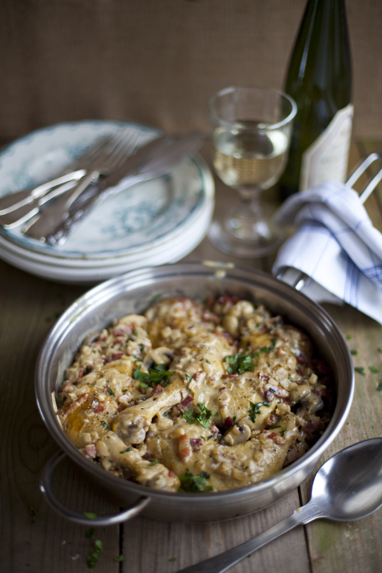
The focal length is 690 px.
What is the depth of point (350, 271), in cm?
62.4
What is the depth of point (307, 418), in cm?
51.5
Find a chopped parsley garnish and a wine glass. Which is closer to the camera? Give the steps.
Chopped parsley garnish: at (153, 374), depth ≈ 54.2 cm
Wine glass: at (249, 163), depth ≈ 65.3 cm
Depths: 54.2 < 65.3
Closer: chopped parsley garnish
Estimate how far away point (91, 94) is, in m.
0.839
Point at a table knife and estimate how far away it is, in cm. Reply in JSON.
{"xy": [121, 182], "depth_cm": 69.8}
